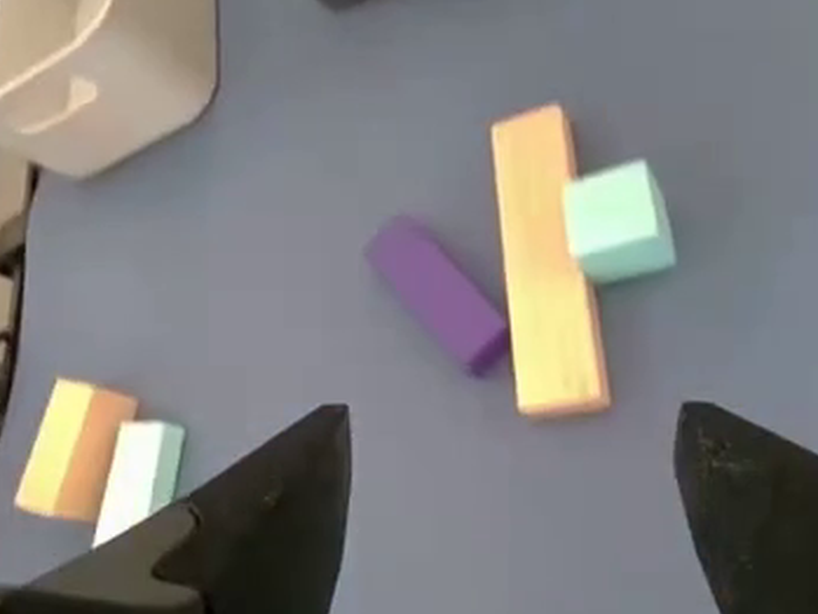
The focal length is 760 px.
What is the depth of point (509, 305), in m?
0.271
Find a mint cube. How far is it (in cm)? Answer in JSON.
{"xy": [619, 223], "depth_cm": 24.6}
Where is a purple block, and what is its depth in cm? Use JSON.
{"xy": [439, 298], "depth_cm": 29.0}
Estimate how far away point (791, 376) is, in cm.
23.4
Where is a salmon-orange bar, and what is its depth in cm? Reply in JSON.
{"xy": [547, 263], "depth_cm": 26.8}
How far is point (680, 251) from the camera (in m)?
0.264
